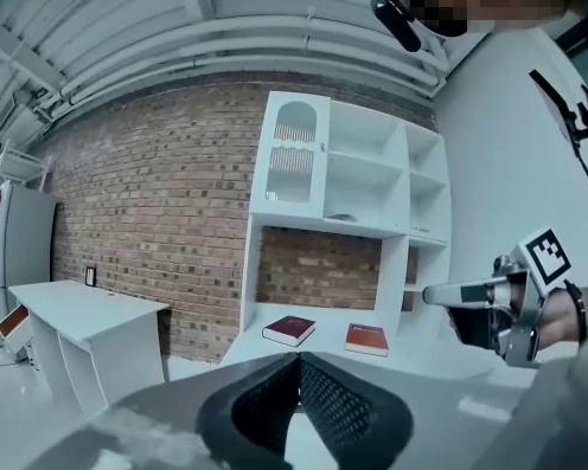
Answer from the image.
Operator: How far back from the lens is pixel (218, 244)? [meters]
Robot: 0.994 meters
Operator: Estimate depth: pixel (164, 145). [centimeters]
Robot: 106.9 centimeters
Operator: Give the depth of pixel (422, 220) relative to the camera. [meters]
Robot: 0.946 meters
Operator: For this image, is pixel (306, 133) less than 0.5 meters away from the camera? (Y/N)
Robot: N
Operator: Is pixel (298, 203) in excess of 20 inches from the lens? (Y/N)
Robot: Y
